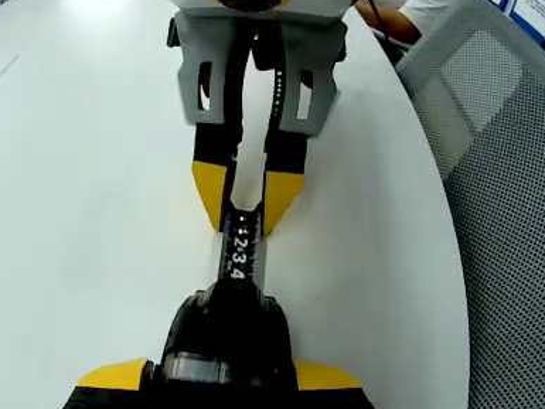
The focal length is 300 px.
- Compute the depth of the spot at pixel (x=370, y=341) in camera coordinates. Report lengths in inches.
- 6.9 inches from the camera.
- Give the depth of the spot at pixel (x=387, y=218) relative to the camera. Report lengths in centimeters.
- Close to 22.3 centimeters.
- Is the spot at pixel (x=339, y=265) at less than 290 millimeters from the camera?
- yes
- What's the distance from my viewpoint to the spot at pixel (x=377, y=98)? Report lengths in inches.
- About 11.8 inches.
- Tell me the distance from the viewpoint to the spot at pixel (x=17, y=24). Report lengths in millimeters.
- It's roughly 420 millimeters from the lens.
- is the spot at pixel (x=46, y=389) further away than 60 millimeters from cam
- yes
